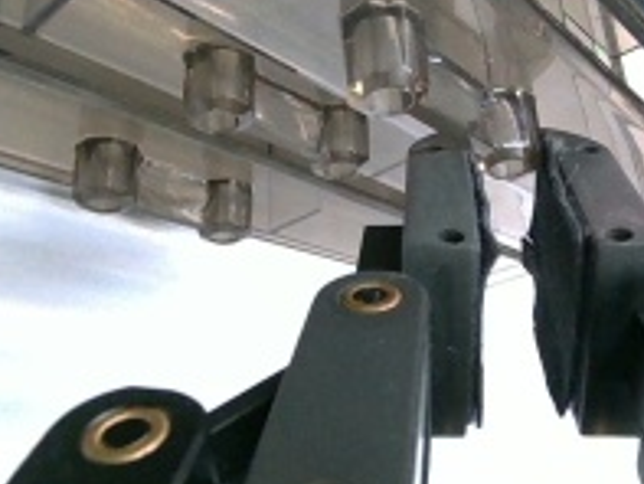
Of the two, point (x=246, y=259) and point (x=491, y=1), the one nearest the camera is point (x=491, y=1).
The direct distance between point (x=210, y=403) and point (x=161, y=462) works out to 10.0 cm.
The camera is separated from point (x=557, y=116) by 10.6 cm.
